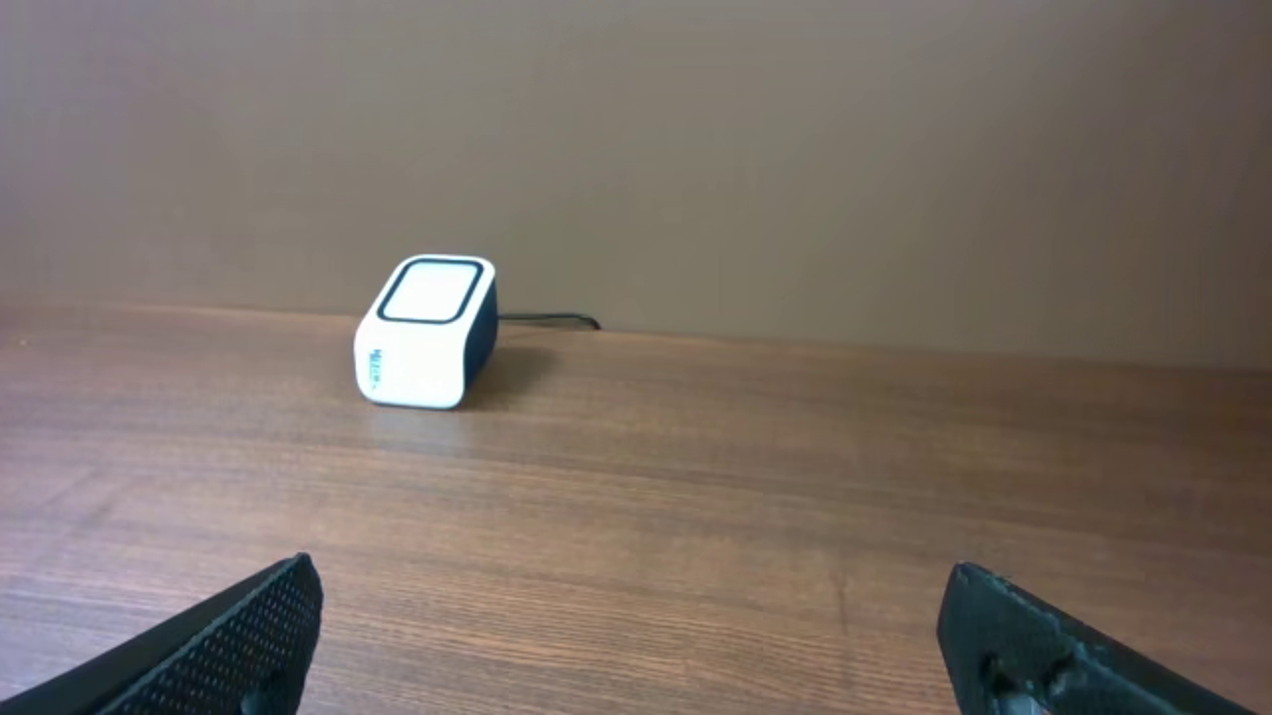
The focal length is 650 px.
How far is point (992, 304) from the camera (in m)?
0.579
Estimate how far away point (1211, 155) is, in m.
0.502
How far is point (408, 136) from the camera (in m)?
0.582
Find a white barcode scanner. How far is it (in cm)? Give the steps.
Location: (426, 336)
Opposite edges: (359, 326), (496, 335)
Apparent size = √((496 − 359)² + (335 − 326)²) = 137 px
Real size ≈ 10.8 cm
Distance = focal length × real size / apparent size = 650 × 10.8 / 137 = 51.2 cm
